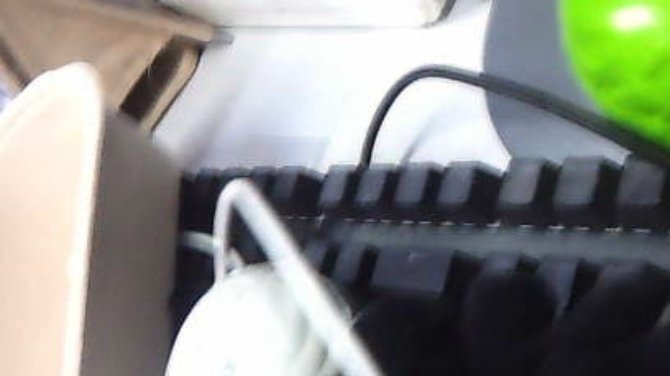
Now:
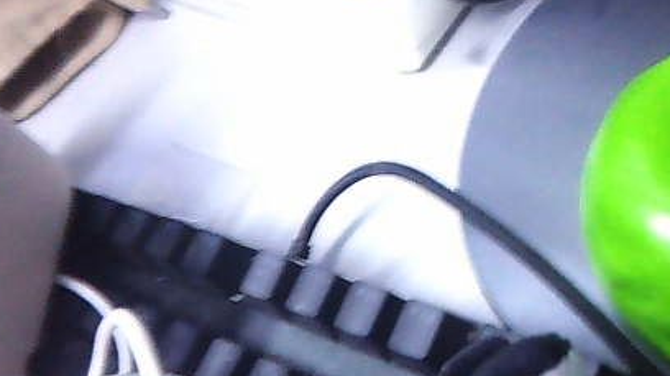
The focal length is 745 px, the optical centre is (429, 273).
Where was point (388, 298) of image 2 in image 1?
[431, 172]
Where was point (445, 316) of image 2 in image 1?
[476, 170]
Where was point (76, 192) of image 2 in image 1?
[184, 175]
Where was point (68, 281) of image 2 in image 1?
[187, 236]
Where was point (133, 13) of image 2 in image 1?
[204, 47]
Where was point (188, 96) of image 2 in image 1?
[258, 97]
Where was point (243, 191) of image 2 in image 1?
[315, 154]
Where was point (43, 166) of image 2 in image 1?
[153, 146]
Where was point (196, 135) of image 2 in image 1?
[270, 124]
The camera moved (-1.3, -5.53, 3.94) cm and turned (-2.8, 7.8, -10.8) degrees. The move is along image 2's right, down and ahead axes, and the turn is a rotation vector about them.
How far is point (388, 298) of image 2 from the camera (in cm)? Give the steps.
In image 1: (431, 172)
Lens distortion: small
Corrected for the turn = (431, 172) rotated by (2.8, -7.8, 10.8) degrees = (352, 127)
Shift in y = 127 − 298 = -171 px
Pixels from centre = 127 − 273 = -146 px
Depth = (focal length × move down − pixels from centre × move ahead) / shift = (745 × (-5.53) − (-146) × 3.94) / (-171) = (-4119.85 − (-575.24)) / (-171) = -3544.61 / (-171) = 20.7 cm
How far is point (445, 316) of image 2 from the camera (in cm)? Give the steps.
In image 1: (476, 170)
Lens distortion: small
Corrected for the turn = (476, 170) rotated by (2.8, -7.8, 10.8) degrees = (397, 134)
Shift in y = 134 − 316 = -182 px
Pixels from centre = 134 − 273 = -139 px
Depth = (focal length × move down − pixels from centre × move ahead) / shift = (745 × (-5.53) − (-139) × 3.94) / (-182) = (-4119.85 − (-547.66)) / (-182) = -3572.19 / (-182) = 19.6 cm
